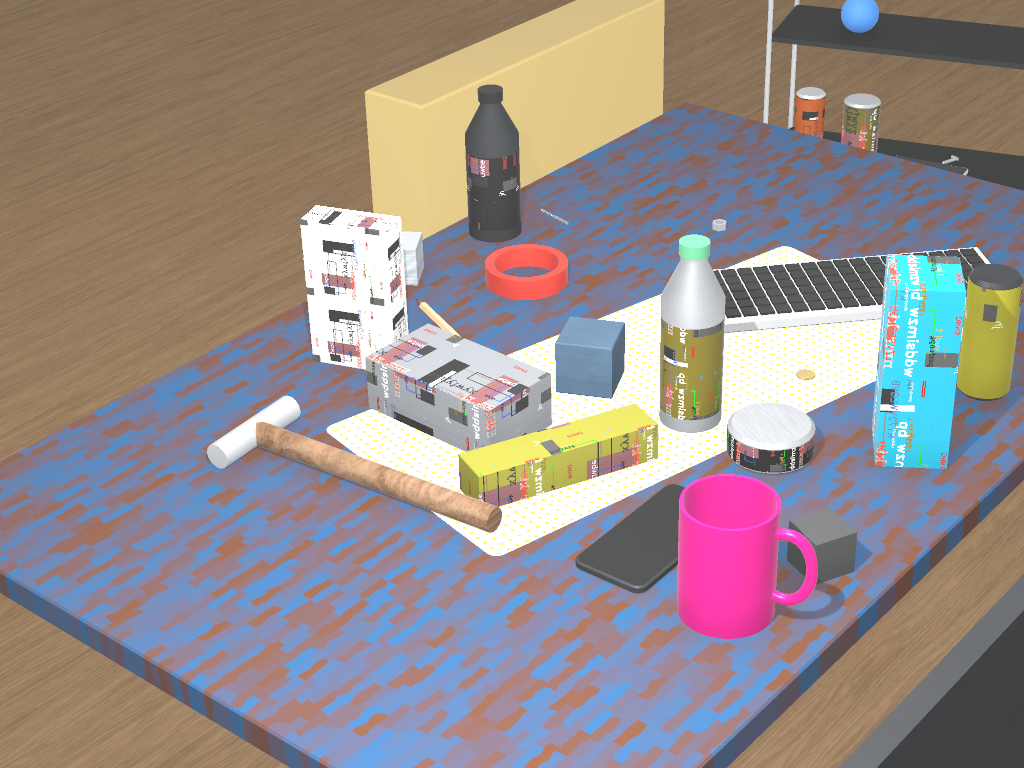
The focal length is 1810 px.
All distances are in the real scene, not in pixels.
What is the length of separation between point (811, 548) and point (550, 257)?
28.39 inches

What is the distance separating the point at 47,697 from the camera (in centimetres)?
247.5

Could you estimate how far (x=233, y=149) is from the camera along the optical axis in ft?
13.547

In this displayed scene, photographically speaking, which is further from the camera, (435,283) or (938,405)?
(435,283)

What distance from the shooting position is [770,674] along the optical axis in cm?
148.3

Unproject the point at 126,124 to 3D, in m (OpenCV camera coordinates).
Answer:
(-0.912, -0.614, 4.279)

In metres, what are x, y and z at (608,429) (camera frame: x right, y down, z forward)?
(0.093, 0.044, 1.740)

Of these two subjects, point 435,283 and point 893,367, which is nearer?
point 893,367

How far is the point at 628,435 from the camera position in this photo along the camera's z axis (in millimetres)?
1737

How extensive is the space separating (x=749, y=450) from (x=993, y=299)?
293 mm

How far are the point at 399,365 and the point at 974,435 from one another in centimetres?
57.6

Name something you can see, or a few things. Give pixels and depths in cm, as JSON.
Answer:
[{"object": "can", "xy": [989, 331], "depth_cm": 180.2}, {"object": "cube", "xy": [590, 357], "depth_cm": 185.0}]

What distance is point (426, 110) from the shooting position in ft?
9.365

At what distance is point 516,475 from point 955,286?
43.9 cm

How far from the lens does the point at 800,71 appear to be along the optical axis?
445.8cm

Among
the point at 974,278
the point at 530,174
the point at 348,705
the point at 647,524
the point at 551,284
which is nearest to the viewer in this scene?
the point at 348,705

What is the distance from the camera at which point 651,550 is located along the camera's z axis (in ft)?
5.326

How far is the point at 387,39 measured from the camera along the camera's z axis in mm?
4744
